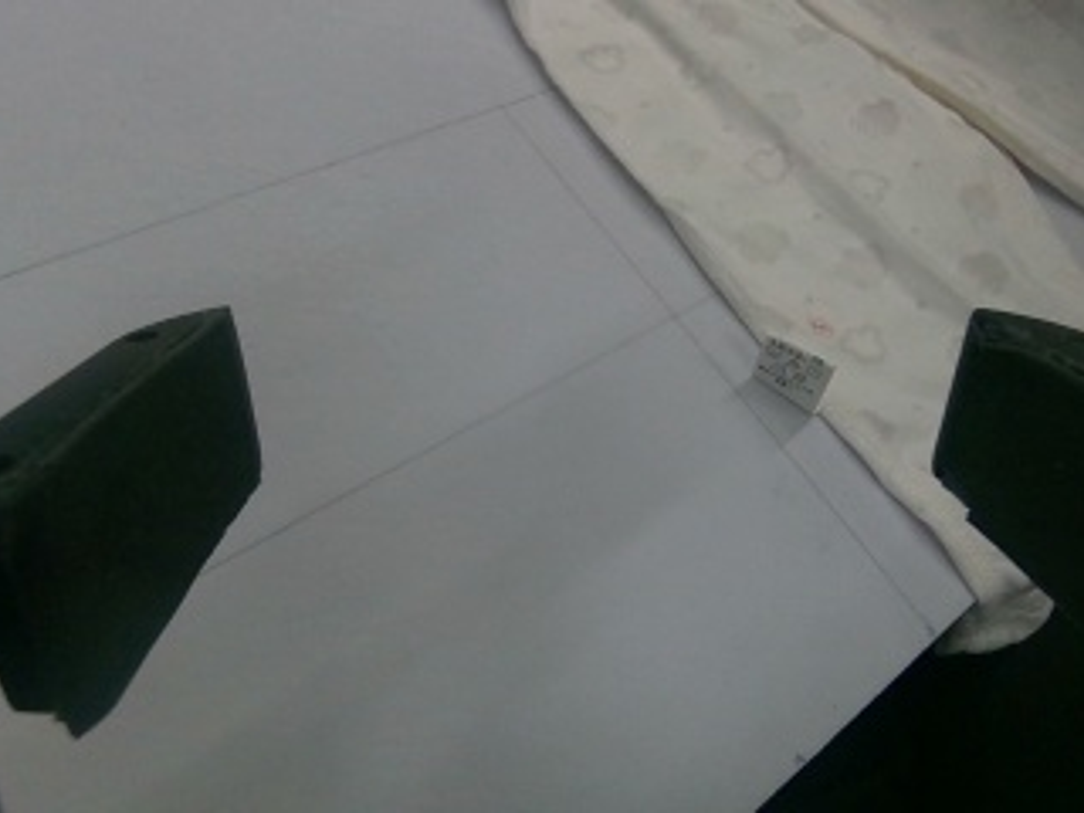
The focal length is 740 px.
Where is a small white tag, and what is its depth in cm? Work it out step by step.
Position in the image: (790, 370)
Endpoints: (759, 356), (825, 390)
Apparent size = √((825 − 759)² + (390 − 356)²) = 74 px
True size ≈ 1.9 cm
Depth = focal length × true size ÷ apparent size = 740 × 1.9 ÷ 74 = 19.0 cm
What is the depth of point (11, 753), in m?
0.138
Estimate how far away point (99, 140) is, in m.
0.205
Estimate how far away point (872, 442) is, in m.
0.202
